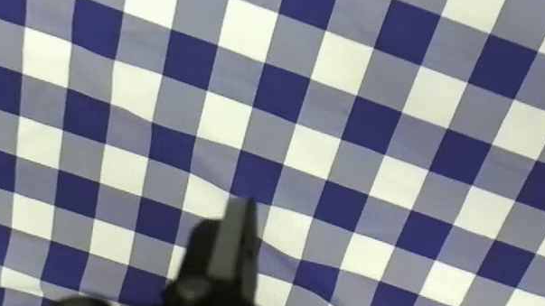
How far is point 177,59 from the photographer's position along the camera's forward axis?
55.6 cm

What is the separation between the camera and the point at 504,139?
1.767 feet

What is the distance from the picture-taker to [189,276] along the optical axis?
0.399ft

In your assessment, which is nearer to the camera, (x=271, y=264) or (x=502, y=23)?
(x=502, y=23)

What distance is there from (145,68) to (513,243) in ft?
1.175

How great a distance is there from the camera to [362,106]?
547 mm

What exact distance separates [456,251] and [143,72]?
0.321 m

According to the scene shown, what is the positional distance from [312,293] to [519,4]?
0.333 meters

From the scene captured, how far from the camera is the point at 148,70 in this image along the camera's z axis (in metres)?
0.565

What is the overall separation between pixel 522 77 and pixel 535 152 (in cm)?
6.9

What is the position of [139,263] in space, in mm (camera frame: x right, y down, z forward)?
(-132, 110, 670)

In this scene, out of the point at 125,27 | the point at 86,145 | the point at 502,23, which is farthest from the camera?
the point at 86,145

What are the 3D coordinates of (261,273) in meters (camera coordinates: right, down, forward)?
(-0.010, 0.119, 0.651)

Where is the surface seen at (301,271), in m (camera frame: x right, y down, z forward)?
(0.028, 0.114, 0.640)

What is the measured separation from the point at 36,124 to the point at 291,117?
0.766 ft

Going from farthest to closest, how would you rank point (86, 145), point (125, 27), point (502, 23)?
1. point (86, 145)
2. point (125, 27)
3. point (502, 23)

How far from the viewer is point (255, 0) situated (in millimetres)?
520

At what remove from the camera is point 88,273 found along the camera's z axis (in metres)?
0.690

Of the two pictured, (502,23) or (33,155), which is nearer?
(502,23)

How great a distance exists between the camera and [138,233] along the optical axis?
653mm

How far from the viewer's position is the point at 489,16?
1.617 feet

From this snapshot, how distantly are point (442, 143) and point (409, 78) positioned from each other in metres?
0.065

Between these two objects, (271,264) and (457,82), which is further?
(271,264)
